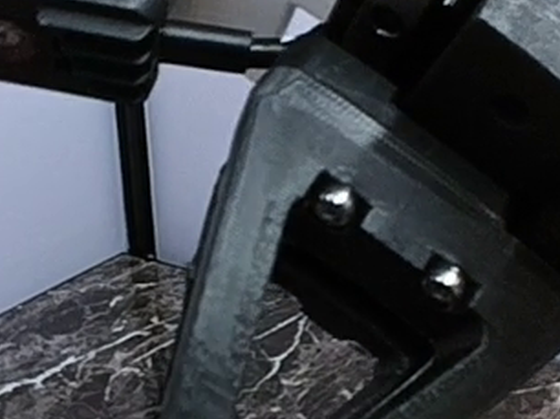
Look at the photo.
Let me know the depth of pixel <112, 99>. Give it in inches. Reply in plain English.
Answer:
From the lens, pixel <112, 99> is about 4.8 in away.
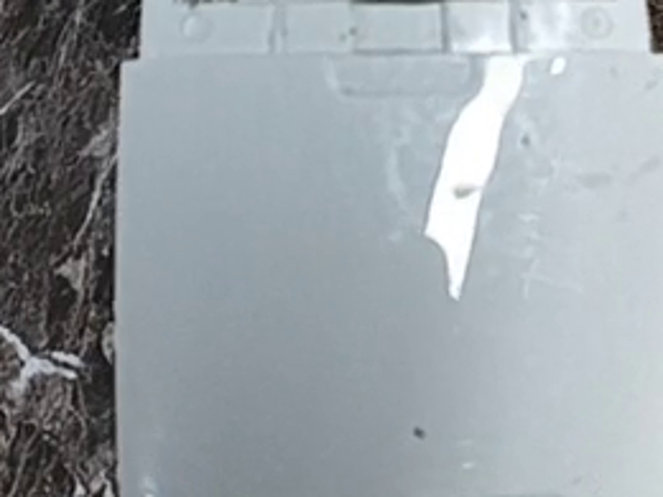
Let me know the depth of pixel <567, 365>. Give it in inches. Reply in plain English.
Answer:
From the lens, pixel <567, 365> is about 3.0 in away.
